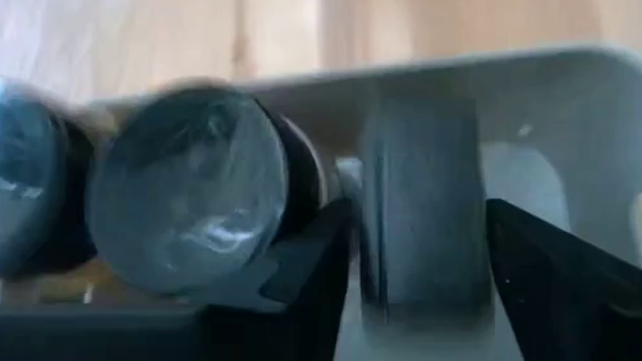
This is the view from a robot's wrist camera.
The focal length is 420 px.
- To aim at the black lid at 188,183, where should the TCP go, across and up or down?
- Left by 4.9 cm / up by 1.9 cm
